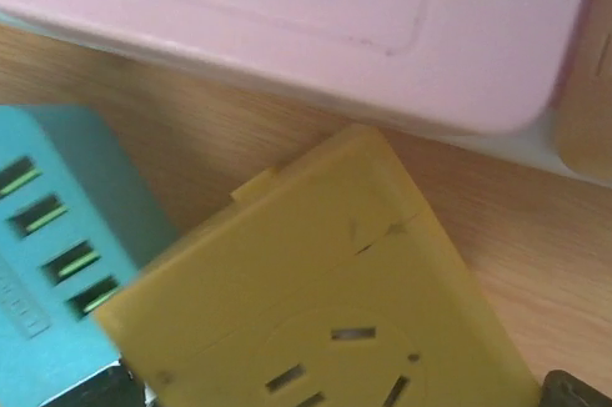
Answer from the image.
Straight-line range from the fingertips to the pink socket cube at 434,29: 0.072 m.
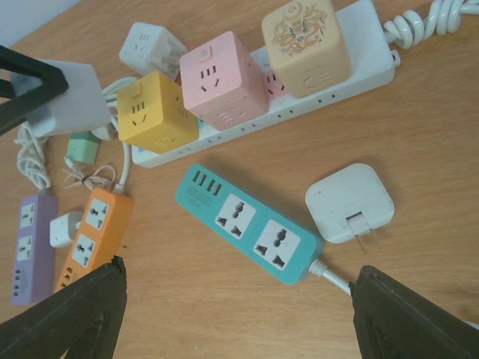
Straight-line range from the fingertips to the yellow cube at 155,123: 0.215 m.
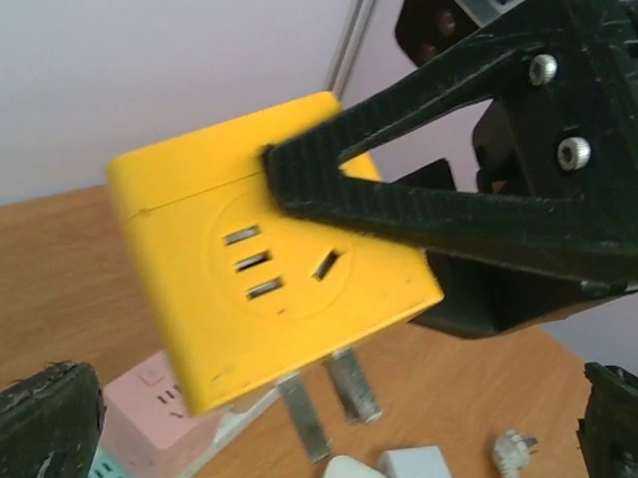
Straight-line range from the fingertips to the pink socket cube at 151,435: 0.261 m.
